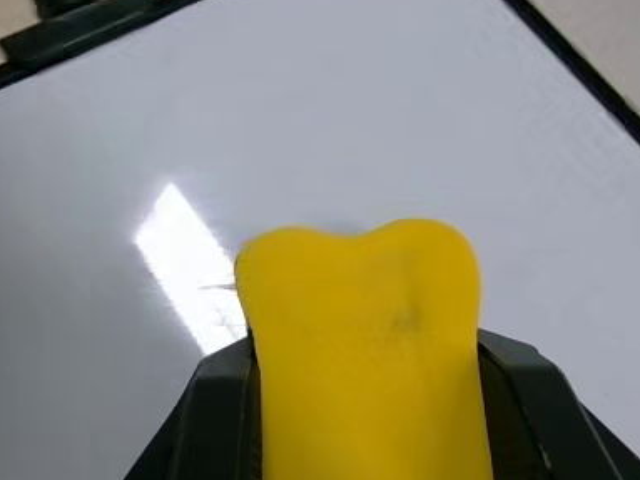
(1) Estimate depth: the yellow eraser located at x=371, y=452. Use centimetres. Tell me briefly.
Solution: 8.3 cm.
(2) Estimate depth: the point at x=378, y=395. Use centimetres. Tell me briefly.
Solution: 8.7 cm.
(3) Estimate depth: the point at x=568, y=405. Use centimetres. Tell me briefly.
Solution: 7.6 cm.
